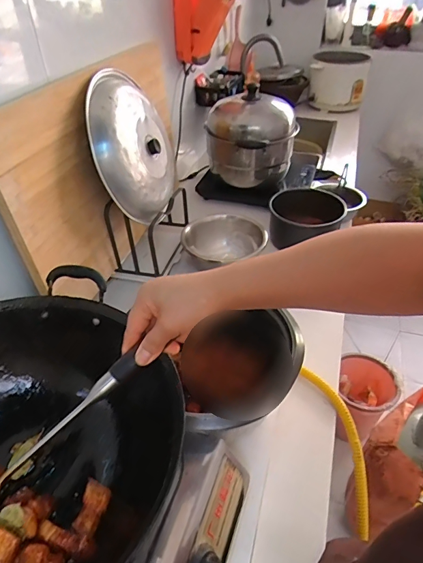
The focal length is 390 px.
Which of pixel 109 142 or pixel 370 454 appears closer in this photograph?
pixel 109 142

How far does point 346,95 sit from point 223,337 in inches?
67.27

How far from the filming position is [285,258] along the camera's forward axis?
344 mm

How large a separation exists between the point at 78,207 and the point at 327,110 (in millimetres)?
1611

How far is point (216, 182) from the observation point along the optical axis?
1.279 meters

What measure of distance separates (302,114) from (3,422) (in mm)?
1923

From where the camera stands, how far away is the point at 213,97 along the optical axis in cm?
136.0

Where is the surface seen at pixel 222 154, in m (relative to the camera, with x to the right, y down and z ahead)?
(0.033, -0.374, 1.146)

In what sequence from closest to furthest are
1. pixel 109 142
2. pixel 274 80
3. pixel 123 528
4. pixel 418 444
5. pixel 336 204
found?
pixel 123 528, pixel 109 142, pixel 418 444, pixel 336 204, pixel 274 80

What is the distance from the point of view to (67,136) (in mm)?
726

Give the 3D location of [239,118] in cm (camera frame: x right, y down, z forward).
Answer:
(8.3, -48.9, 117.1)

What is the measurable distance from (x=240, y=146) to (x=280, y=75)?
1.108m

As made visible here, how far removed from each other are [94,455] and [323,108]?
2.029m

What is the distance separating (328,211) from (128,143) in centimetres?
59.6

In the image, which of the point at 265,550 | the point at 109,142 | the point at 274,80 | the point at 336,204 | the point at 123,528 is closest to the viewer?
the point at 123,528

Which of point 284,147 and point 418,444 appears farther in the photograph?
point 284,147

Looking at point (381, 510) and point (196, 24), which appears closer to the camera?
point (381, 510)

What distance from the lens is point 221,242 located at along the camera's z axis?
1.059 meters

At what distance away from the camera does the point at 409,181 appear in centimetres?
228.2

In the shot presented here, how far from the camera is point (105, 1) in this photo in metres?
2.257

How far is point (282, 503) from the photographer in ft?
2.235

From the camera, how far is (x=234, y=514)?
0.521 metres

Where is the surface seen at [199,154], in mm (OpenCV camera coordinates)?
(-53, -563, 1725)
